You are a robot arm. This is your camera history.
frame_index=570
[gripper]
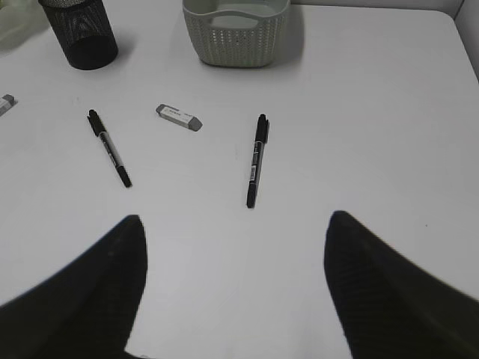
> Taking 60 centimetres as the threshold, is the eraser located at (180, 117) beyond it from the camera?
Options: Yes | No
No
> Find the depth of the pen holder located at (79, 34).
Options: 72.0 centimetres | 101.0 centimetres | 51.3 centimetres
51.3 centimetres
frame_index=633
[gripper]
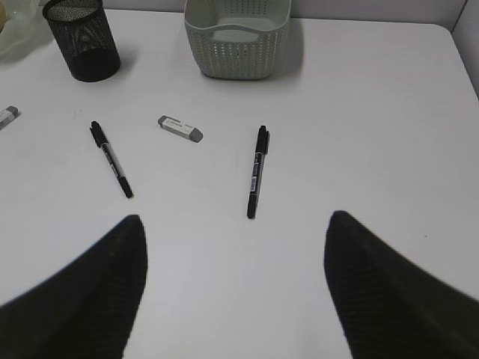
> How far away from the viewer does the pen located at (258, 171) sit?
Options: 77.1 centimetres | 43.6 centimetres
43.6 centimetres
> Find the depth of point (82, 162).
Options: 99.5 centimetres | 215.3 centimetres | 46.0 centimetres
46.0 centimetres
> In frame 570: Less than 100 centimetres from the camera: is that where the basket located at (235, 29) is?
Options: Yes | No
Yes
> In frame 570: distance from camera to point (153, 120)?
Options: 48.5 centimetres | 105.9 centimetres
48.5 centimetres
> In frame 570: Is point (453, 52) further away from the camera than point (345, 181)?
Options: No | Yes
Yes
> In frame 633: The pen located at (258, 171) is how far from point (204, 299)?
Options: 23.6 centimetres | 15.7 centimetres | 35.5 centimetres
15.7 centimetres
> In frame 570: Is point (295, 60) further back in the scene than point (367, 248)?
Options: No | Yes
Yes
